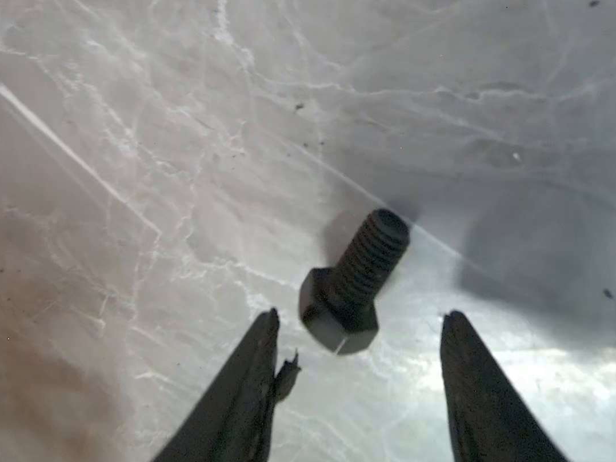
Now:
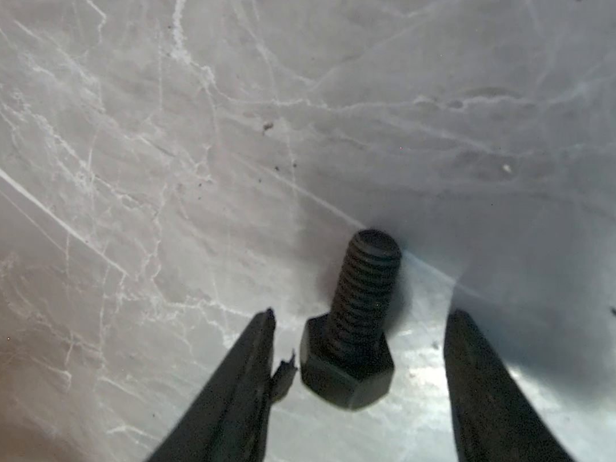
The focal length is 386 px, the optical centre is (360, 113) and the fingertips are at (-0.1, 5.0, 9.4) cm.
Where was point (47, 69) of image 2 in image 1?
[100, 43]
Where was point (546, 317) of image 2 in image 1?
[543, 294]
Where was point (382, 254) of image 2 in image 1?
[393, 234]
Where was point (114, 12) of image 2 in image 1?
out of view
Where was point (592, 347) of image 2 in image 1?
[584, 323]
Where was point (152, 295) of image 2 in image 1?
[183, 255]
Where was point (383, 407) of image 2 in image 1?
[390, 368]
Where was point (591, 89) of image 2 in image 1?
[598, 88]
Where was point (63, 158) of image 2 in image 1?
[110, 125]
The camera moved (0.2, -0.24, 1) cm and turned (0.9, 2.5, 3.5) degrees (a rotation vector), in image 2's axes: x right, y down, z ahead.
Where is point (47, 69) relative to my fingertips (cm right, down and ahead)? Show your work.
In image 1: (100, 43)
Lens distortion: small
Without the rotation = (100, 43) rotated by (-0.9, -2.5, -3.5) degrees = (72, 64)
Shift in x = 72 - 47 = 25 px
Pixels from centre = 72 - 360 = -288 px
Depth = (focal length · move right - pixels from centre · move ahead) / shift = (386 · 0.2 - (-288) · 1) / 25 = (77.2 - (-288)) / 25 = 365.2 / 25 = 14.6 cm
Right of the camera ≈ -11.9 cm
Down from the camera ≈ -1.5 cm
Offset = (right, down, depth) - fingertips = (-11.9, -1.5, 14.6) - (-0.1, 5.0, 9.4) = (-11.8, -6.5, 5.2) cm
Between the fingers? no
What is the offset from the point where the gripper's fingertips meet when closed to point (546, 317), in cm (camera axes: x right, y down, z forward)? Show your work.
In image 1: (543, 294)
Lens distortion: small
Without the rotation = (543, 294) rotated by (-0.9, -2.5, -3.5) degrees = (535, 287)
Shift in y = 287 - 317 = -30 px
Pixels from centre = 287 - 113 = 174 px
Depth = (focal length · move down - pixels from centre · move ahead) / shift = (386 · (-0.24) - 174 · 1) / (-30) = (-92.64 - 174) / (-30) = -266.64 / (-30) = 8.9 cm
Right of the camera ≈ 4.3 cm
Down from the camera ≈ 4.4 cm
Offset = (right, down, depth) - fingertips = (4.3, 4.4, 8.9) - (-0.1, 5.0, 9.4) = (4.4, -0.6, -0.5) cm
Between the fingers? maybe
